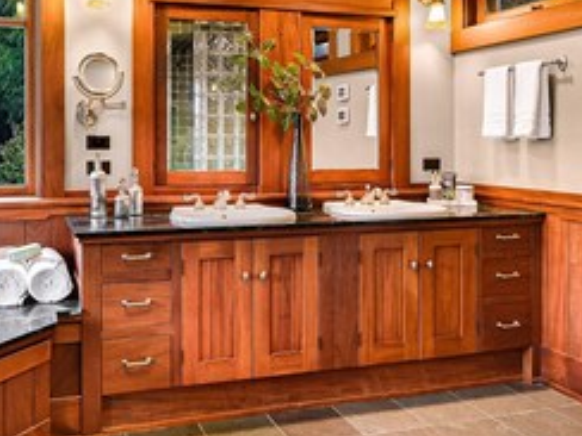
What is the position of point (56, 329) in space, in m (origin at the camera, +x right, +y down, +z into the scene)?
(-0.96, 0.45, 2.62)

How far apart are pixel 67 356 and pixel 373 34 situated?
2469mm

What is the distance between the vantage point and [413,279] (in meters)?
3.38

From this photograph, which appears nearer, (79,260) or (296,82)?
(79,260)

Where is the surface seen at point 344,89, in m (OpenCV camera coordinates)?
(0.29, -0.76, 3.82)

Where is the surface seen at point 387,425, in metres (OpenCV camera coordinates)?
(0.40, 0.89, 3.11)

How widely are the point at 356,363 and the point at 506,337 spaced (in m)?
0.84

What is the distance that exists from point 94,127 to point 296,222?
1.12 m

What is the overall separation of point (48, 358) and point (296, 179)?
63.8 inches

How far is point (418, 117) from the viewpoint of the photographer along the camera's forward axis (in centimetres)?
399

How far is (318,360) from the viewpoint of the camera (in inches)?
127

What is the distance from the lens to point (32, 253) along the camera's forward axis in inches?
111

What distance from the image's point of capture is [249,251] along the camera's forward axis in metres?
3.01

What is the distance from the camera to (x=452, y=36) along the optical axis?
402 centimetres

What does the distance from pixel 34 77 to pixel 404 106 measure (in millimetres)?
2125

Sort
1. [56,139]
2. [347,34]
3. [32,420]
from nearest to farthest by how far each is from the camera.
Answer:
[32,420], [56,139], [347,34]

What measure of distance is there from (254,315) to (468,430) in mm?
1029

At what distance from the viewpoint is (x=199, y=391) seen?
3.03m

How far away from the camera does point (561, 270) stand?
3.53 meters

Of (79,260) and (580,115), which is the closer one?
(79,260)

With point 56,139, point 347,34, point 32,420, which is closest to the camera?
point 32,420

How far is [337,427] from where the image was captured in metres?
3.06

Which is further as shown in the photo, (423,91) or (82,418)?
(423,91)
